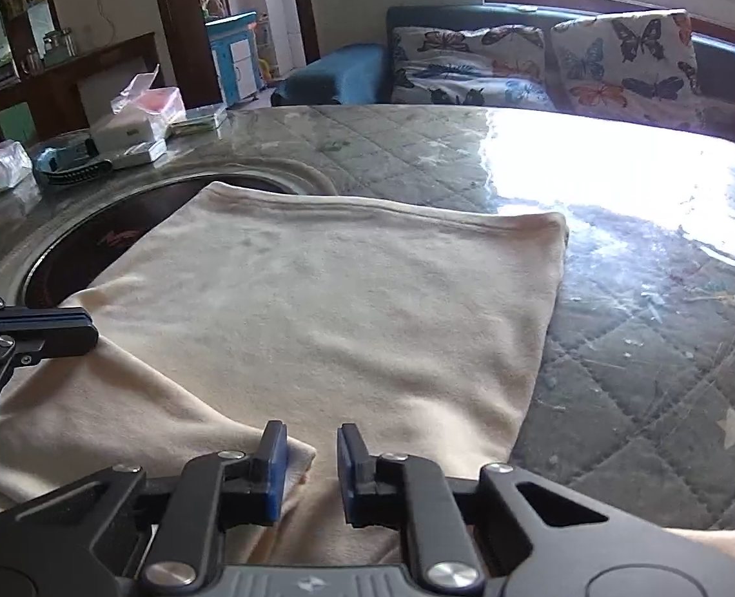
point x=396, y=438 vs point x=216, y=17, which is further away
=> point x=216, y=17
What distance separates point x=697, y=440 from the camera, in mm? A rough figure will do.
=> 168
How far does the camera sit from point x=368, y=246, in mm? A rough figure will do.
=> 298
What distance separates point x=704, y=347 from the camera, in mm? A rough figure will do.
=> 210
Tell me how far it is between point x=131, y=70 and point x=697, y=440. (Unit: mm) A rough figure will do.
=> 2876
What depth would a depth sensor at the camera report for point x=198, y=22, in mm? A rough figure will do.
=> 2283
